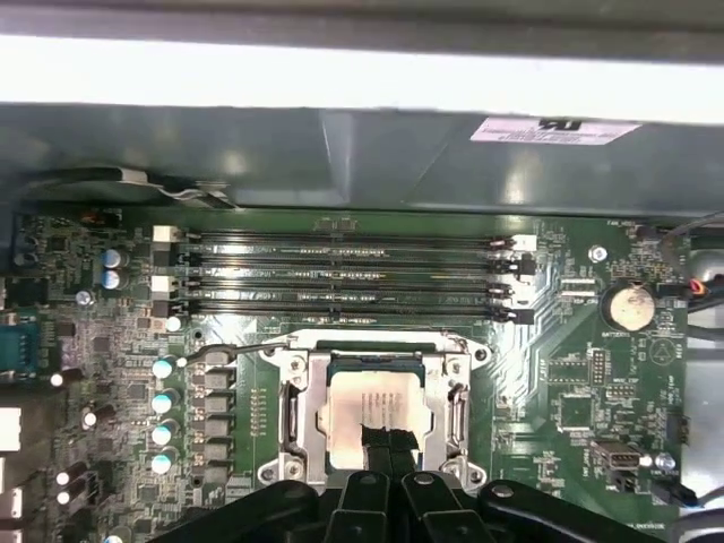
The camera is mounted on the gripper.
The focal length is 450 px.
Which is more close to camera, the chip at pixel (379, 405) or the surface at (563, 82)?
surface at (563, 82)
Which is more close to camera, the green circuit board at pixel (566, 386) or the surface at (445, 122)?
surface at (445, 122)
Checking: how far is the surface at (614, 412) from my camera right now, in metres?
0.206
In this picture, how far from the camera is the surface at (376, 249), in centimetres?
20.0
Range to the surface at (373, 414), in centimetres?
19.5
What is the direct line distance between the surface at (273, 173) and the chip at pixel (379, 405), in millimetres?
107
